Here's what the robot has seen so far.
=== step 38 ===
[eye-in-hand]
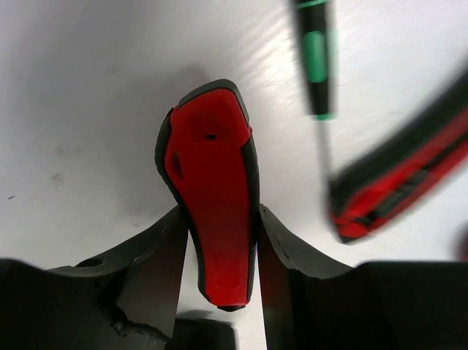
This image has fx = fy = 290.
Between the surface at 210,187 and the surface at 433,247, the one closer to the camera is the surface at 210,187.
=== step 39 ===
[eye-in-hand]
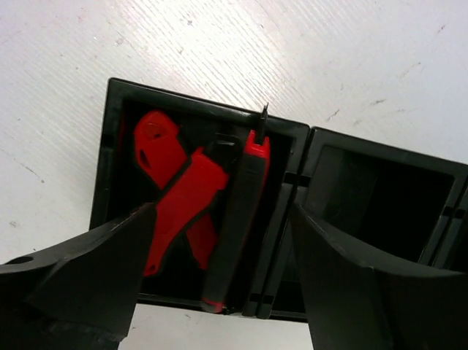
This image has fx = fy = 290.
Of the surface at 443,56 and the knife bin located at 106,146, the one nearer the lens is the knife bin located at 106,146.
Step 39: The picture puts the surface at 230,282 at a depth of 19.7 cm.
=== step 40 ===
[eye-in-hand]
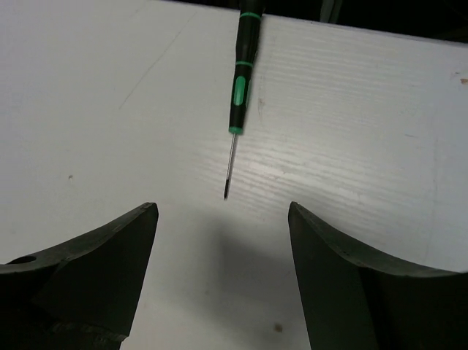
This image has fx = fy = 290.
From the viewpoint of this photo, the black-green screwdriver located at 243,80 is 20.5 cm away.
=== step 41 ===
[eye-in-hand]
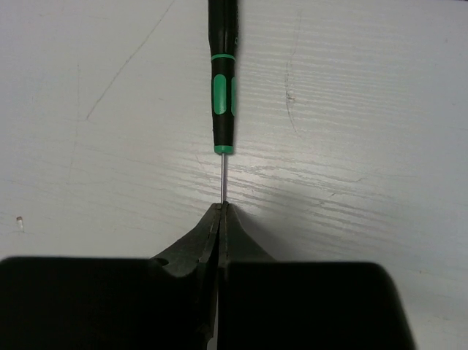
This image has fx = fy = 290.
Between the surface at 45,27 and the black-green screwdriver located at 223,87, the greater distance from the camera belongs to the surface at 45,27.
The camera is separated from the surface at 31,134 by 17.4 cm.
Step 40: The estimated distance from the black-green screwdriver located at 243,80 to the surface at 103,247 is 15.5 cm.
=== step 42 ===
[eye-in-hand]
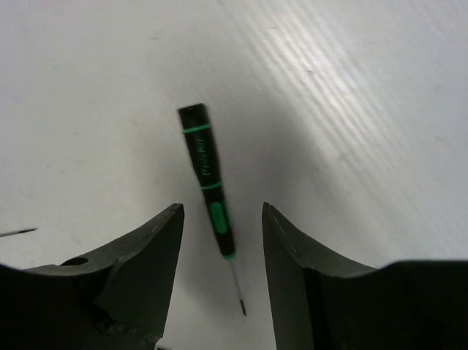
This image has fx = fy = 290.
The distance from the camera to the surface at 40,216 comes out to 21.2 cm.
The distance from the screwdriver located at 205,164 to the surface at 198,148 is 1.0 cm.
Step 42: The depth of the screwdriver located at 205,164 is 17.2 cm.
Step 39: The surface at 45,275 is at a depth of 6.3 cm.
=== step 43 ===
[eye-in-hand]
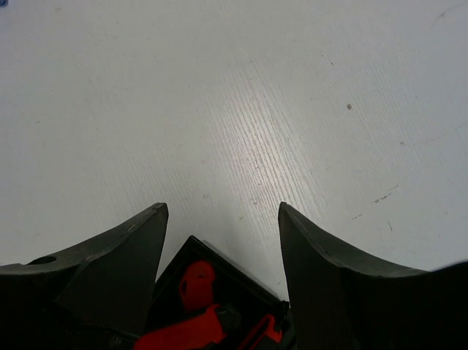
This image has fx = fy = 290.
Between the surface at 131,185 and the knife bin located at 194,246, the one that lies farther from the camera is the surface at 131,185.
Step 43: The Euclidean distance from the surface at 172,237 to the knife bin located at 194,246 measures 8.7 cm.
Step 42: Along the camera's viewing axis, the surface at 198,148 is 16.9 cm out.
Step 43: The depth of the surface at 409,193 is 32.0 cm.
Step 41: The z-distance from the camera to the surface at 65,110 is 17.2 cm.
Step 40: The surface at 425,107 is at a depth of 18.5 cm.
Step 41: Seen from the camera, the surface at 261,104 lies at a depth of 15.3 cm.
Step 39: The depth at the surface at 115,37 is 21.9 cm.
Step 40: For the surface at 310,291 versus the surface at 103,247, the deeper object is the surface at 310,291.
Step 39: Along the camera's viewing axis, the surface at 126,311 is 11.2 cm out.
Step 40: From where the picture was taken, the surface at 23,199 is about 25.5 cm away.
